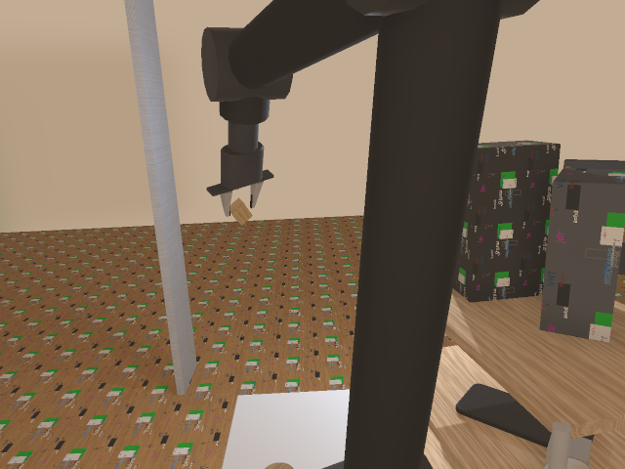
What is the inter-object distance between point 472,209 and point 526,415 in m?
0.26

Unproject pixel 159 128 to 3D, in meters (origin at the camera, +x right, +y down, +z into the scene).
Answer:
(-0.591, -0.410, 1.830)

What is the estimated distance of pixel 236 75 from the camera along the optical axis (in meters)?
0.59

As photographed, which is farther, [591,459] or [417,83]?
[591,459]

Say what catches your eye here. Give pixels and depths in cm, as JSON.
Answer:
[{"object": "block", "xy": [240, 211], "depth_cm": 78.4}, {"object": "box", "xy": [583, 252], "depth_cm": 45.6}]

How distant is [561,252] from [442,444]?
0.26m

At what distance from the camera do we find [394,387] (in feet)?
1.19

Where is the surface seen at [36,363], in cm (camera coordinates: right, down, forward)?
(-135.1, 63.4, 231.6)

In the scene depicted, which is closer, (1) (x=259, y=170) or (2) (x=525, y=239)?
(2) (x=525, y=239)

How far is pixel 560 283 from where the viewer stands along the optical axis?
474mm

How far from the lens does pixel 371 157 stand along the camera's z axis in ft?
1.03

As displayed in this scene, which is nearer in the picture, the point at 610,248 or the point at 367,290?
the point at 367,290

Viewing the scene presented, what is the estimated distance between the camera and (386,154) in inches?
11.81

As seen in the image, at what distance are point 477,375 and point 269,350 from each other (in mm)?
1768

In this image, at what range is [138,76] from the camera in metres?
1.67

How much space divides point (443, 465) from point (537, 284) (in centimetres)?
32.3

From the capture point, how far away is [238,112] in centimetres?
64.7

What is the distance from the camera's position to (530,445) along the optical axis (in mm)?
537
